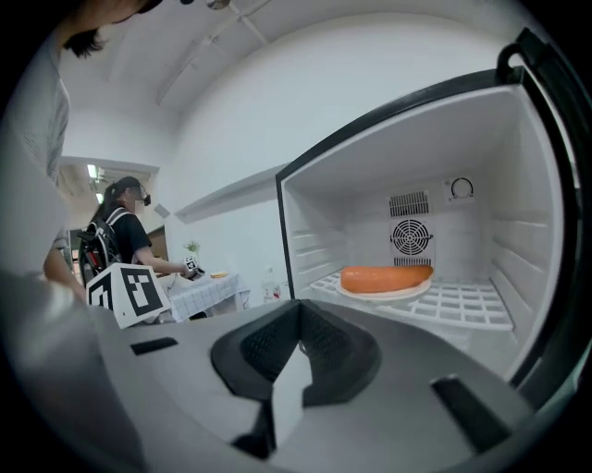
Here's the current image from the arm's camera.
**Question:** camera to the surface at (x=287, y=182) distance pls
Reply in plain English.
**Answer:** From where the picture was taken, the surface at (x=287, y=182) is about 278 mm away.

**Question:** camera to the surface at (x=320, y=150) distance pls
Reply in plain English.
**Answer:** From where the picture was taken, the surface at (x=320, y=150) is about 188 mm away.

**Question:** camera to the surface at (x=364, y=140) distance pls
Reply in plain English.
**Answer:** From where the picture was taken, the surface at (x=364, y=140) is about 143 mm away.

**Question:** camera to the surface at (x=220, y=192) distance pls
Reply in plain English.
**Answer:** From where the picture was taken, the surface at (x=220, y=192) is about 1084 mm away.

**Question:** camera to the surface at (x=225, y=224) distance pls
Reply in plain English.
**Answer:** From where the picture was taken, the surface at (x=225, y=224) is about 1224 mm away.

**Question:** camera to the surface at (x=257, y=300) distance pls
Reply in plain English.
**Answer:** From where the picture was taken, the surface at (x=257, y=300) is about 1163 mm away.

